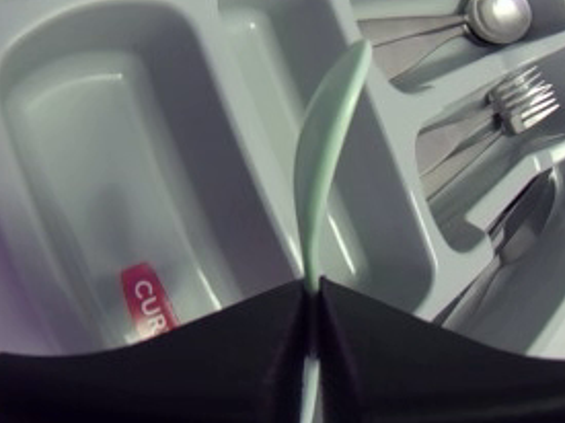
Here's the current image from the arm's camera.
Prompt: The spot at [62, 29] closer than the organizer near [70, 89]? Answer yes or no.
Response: Yes

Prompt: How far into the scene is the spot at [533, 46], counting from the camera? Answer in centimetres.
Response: The spot at [533, 46] appears at a camera distance of 24.2 cm.

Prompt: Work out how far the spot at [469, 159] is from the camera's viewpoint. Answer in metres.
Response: In this image, the depth of the spot at [469, 159] is roughly 0.247 m.

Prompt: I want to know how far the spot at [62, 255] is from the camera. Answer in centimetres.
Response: Relative to the camera, the spot at [62, 255] sits at a depth of 10.9 cm.

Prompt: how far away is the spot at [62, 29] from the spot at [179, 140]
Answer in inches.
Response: Between the spot at [179, 140] and the spot at [62, 29], the distance is 2.0 in.

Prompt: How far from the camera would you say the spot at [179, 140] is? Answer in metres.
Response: Looking through the camera, the spot at [179, 140] is about 0.144 m away.

